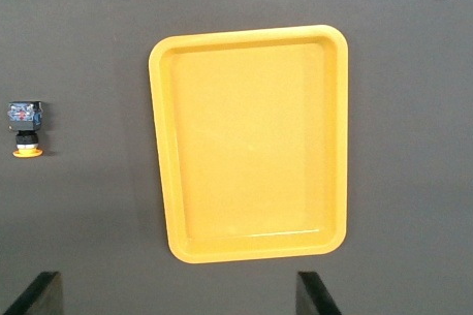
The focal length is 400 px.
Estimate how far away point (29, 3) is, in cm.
54.2
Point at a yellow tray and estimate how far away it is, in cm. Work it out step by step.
Position in the image: (249, 102)
Opposite edges: (246, 30), (263, 257)
Size in pixels = sqrt((263 - 246)**2 + (257 - 30)**2) = 228 px
Real size ~ 33.0 cm
Depth = focal length * real size / size in pixels = 400 * 33.0 / 228 = 57.9 cm
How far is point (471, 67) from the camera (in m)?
0.558
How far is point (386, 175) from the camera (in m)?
0.598
